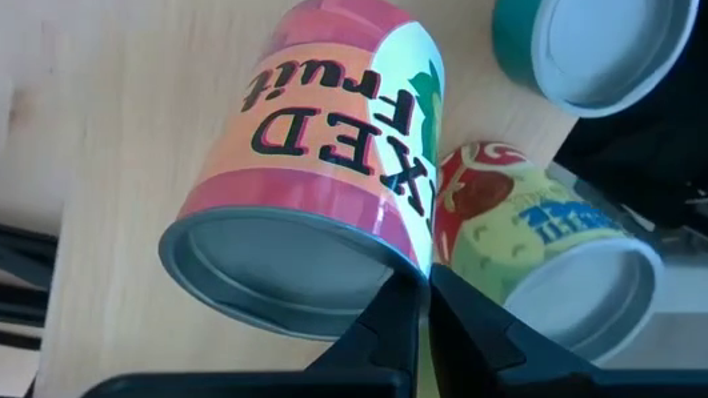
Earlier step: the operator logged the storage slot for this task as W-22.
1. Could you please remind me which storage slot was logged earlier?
Slot W-22
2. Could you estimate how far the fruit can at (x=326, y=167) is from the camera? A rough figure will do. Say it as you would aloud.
ninety millimetres
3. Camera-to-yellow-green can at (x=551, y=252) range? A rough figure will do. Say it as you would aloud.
one hundred thirty-five millimetres
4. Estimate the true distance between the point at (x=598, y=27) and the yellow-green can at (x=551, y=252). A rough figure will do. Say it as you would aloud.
ninety-one millimetres
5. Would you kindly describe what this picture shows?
A dark gripper holds a toy-like can labelled as mixed fruit, with two other cans nearby above a light wooden surface.
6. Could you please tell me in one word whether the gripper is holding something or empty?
Holding
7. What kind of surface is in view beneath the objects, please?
A light wooden surface
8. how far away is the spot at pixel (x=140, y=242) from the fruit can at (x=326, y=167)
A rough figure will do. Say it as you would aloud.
one hundred forty millimetres
